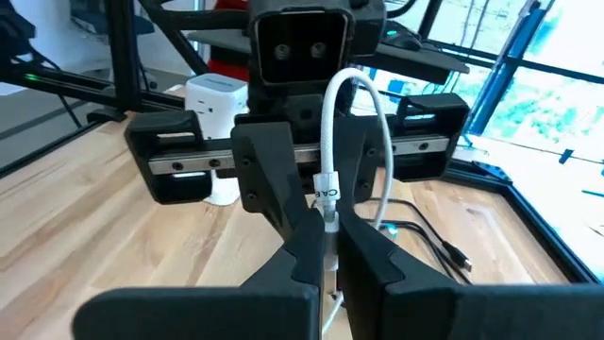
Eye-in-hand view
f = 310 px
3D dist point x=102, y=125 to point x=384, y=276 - 579 millimeters
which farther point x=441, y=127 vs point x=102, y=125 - point x=102, y=125
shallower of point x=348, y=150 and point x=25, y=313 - point x=348, y=150
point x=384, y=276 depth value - 62 millimeters
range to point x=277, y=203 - 135 millimeters
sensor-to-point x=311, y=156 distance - 171 millimeters
